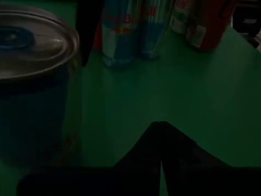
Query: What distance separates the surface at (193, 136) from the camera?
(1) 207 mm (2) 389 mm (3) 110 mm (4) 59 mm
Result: (1) 207 mm
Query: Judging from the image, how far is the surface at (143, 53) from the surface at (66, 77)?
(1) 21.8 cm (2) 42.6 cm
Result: (1) 21.8 cm
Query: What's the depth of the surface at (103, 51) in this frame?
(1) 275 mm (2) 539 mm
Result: (1) 275 mm
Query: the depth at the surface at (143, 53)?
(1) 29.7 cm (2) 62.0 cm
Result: (1) 29.7 cm
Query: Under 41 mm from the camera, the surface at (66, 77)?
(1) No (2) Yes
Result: (1) No
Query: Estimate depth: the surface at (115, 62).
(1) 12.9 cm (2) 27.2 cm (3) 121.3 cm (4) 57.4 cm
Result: (2) 27.2 cm
